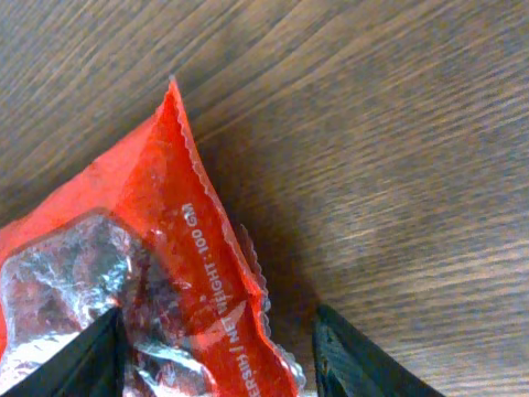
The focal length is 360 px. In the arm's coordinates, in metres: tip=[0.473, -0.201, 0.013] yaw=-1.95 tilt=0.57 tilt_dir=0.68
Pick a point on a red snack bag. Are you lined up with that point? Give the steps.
Red snack bag: at (125, 243)
Spot straight below the gripper: (218, 325)
Error right in the picture ≈ -0.014 m
Error up in the picture ≈ 0.026 m
Picture right, in the arm's axes = (cos(yaw), sin(yaw)) = (cos(-1.95), sin(-1.95)) = (-0.370, -0.929)
Picture up, in the arm's axes = (-sin(yaw), cos(yaw)) = (0.929, -0.370)
Move = error right × picture right + error up × picture up = -0.014 × (-0.370, -0.929) + 0.026 × (0.929, -0.370) = (0.029, 0.003) m
New position = tip + move = (0.473, -0.201) + (0.029, 0.003) = (0.502, -0.198) m
Length of the move = √(0.029² + 0.003²) = 0.029 m
Lined up (within 0.02 m)? 0.029 ≥ 0.02, so no
